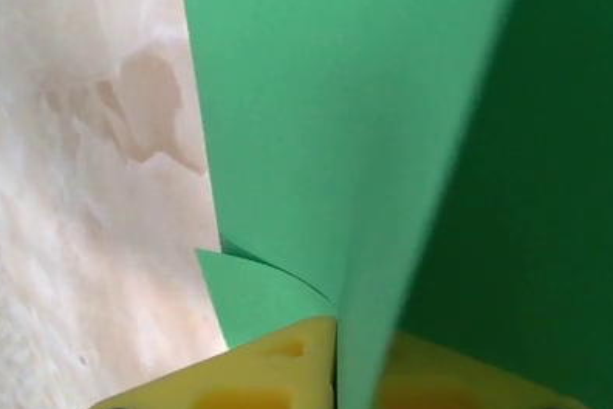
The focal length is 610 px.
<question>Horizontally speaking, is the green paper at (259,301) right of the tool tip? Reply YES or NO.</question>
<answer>NO</answer>
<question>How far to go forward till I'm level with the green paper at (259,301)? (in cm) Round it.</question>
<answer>approx. 3 cm</answer>
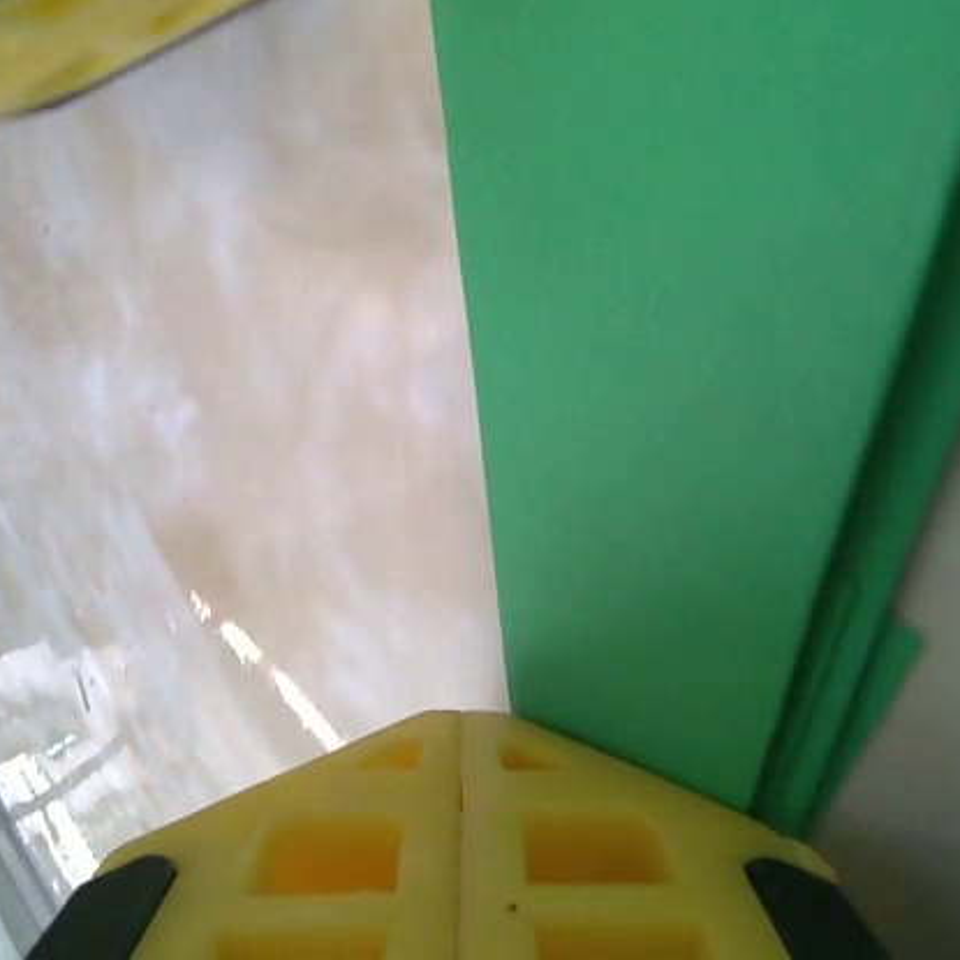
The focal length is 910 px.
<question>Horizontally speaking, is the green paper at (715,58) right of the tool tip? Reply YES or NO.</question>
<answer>YES</answer>
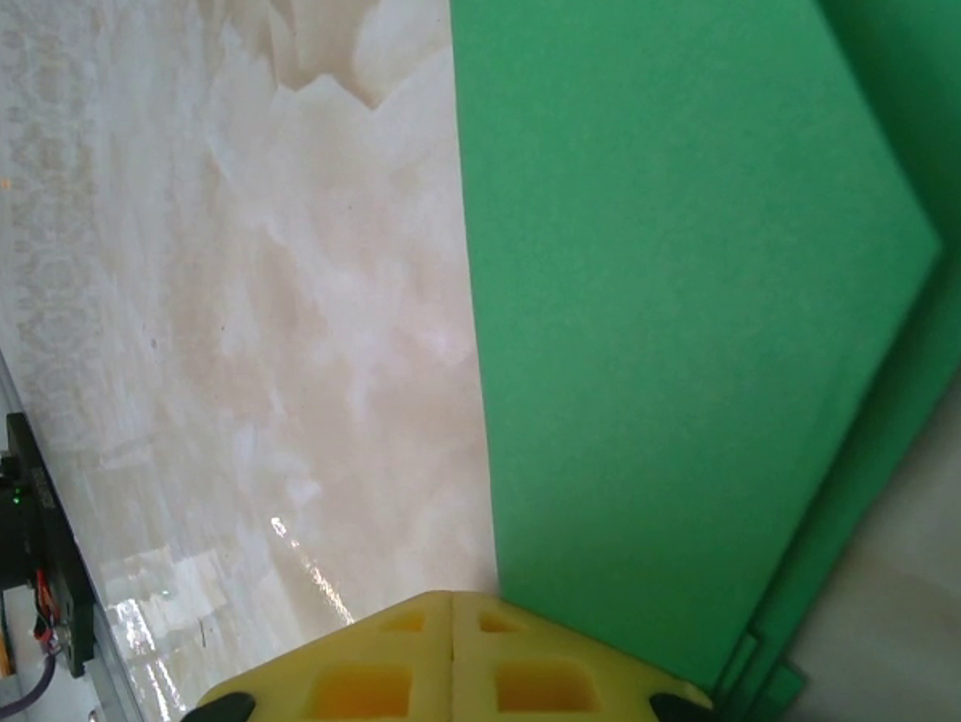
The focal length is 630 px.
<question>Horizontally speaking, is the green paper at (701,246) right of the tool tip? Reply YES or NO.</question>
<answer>YES</answer>
